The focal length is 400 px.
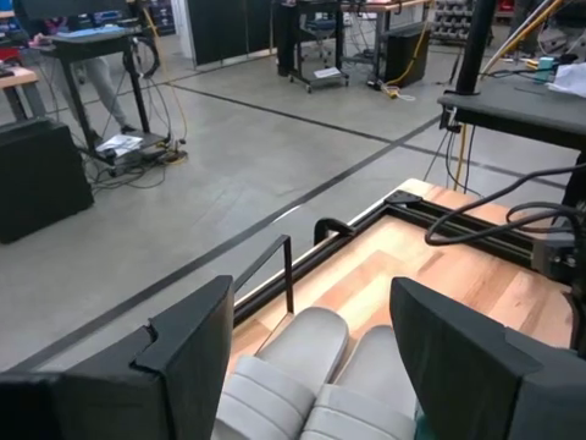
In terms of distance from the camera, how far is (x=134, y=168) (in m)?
3.157

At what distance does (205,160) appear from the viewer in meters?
3.239

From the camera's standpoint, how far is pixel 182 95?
4667 mm

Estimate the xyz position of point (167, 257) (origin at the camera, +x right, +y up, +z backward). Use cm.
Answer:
(-71.0, -21.1, -221.5)

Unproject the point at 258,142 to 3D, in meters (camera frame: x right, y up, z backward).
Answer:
(-0.311, 0.687, -3.508)

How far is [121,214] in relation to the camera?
2.602 metres

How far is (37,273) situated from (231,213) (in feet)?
3.813

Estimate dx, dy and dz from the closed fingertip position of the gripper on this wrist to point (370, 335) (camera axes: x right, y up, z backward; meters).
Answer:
(0.092, -0.126, -0.393)

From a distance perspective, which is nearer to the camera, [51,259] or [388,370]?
[388,370]

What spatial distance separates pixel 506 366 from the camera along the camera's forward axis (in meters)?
0.062

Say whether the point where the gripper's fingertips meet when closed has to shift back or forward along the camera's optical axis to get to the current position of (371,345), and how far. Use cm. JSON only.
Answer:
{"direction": "forward", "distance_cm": 38.0}

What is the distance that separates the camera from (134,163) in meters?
3.131

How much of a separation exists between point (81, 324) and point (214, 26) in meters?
4.649

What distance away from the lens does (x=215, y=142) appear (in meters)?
3.541

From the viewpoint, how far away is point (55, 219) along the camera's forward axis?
8.226 ft

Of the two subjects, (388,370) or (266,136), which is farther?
(266,136)

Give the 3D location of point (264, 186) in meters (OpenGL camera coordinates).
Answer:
(-0.209, 0.242, -2.854)

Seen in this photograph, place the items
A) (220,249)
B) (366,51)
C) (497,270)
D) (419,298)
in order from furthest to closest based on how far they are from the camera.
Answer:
(366,51) → (220,249) → (497,270) → (419,298)

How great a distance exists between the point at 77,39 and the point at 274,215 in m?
1.783

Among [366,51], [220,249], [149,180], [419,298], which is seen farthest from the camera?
[366,51]

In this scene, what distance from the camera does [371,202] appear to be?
103.29 inches

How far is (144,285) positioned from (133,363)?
2125mm

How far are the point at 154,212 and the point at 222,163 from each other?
0.784m

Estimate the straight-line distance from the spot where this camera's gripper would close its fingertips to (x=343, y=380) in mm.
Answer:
382

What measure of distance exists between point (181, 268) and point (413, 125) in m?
2.574

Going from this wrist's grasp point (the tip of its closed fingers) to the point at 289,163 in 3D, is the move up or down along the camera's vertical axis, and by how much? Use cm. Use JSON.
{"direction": "up", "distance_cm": 46.9}

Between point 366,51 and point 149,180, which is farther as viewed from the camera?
point 366,51
